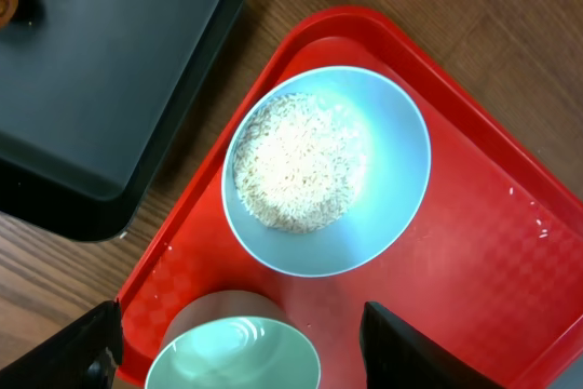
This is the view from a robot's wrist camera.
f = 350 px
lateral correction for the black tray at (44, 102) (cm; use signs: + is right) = -11
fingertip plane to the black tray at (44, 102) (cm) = 13
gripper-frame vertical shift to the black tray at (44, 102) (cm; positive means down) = -3
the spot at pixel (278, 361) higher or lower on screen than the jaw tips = lower
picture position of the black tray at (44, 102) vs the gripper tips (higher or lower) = higher
